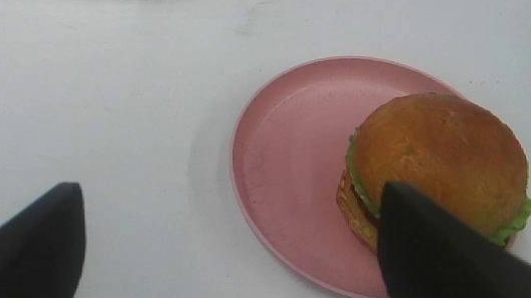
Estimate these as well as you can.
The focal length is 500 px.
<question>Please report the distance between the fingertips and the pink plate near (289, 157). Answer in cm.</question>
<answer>29.1 cm in a straight line.</answer>
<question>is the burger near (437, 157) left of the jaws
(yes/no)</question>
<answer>No</answer>
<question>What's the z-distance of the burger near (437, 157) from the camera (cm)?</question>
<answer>The burger near (437, 157) sits about 27.9 cm away.</answer>
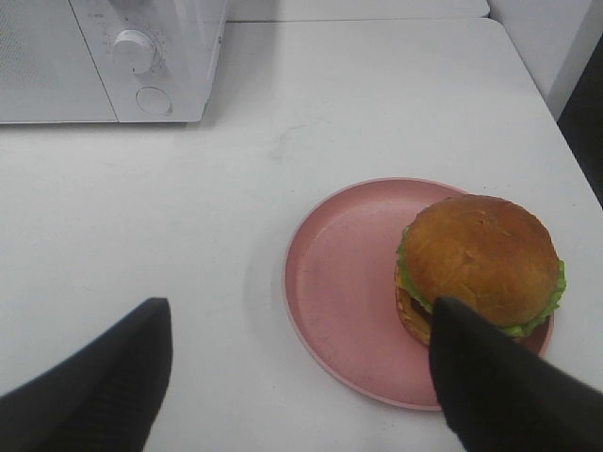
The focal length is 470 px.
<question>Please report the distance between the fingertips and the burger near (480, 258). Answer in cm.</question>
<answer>19.9 cm in a straight line.</answer>
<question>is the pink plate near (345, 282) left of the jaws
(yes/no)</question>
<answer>No</answer>
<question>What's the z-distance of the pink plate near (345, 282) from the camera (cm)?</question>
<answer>The pink plate near (345, 282) sits about 39.8 cm away.</answer>
